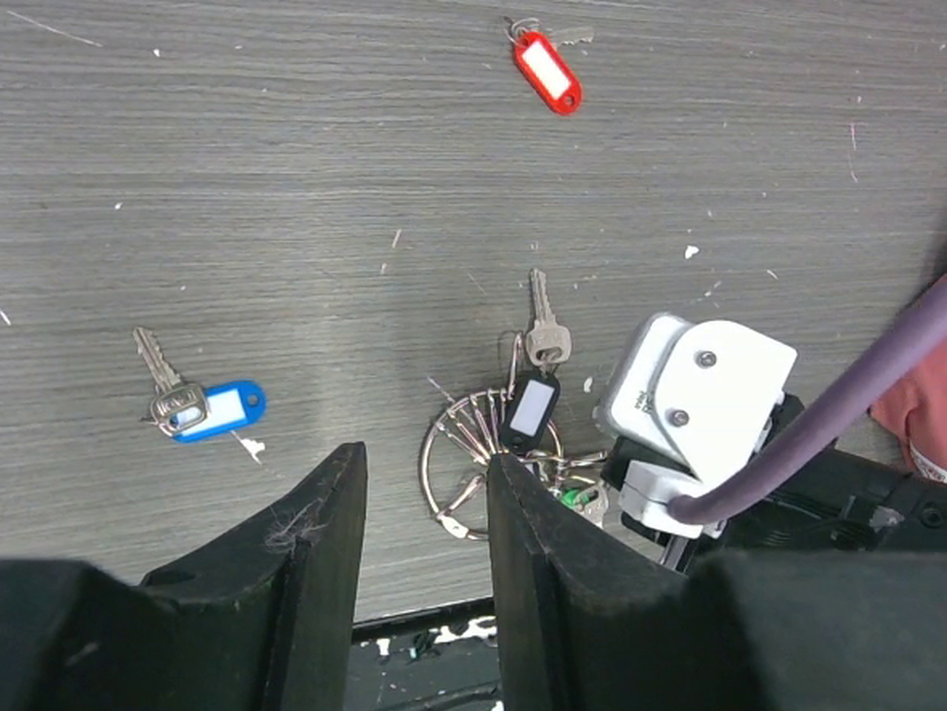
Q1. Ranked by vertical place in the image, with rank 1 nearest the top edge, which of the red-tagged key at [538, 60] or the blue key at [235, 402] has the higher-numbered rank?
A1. the blue key

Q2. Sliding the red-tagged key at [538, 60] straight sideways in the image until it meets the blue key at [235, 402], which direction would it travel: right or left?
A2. left

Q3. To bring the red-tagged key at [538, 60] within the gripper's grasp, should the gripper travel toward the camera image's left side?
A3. no

